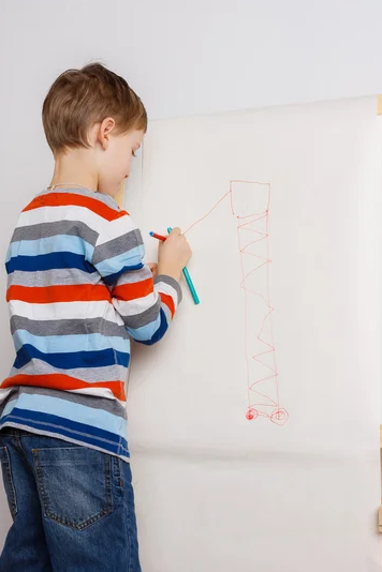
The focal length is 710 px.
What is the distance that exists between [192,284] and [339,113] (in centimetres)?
36

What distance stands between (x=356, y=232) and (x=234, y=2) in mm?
653

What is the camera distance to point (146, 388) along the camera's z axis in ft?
3.90

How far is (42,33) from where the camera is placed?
5.40 ft

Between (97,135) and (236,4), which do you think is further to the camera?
(236,4)

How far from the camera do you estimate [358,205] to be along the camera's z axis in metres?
1.09

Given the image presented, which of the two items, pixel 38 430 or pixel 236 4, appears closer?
pixel 38 430

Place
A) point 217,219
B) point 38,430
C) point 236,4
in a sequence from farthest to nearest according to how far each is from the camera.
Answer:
1. point 236,4
2. point 217,219
3. point 38,430

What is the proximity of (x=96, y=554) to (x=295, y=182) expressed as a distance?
640 mm

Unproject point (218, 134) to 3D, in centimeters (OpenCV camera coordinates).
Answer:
(5, -26, 121)

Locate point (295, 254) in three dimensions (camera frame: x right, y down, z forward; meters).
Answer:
(0.16, -0.05, 1.12)

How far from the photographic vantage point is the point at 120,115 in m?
1.16

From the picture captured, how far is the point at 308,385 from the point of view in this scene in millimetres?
1088

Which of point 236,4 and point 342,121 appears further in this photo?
point 236,4

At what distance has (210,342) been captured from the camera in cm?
116

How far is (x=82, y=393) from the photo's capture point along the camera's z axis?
3.36 feet

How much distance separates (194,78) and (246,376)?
683 mm

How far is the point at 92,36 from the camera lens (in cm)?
160

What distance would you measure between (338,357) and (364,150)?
1.05ft

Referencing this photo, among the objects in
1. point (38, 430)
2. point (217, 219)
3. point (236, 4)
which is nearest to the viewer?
point (38, 430)

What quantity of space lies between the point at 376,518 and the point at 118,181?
0.66m

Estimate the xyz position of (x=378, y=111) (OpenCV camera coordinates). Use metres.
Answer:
(0.29, -0.27, 1.10)

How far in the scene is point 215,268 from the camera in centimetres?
118
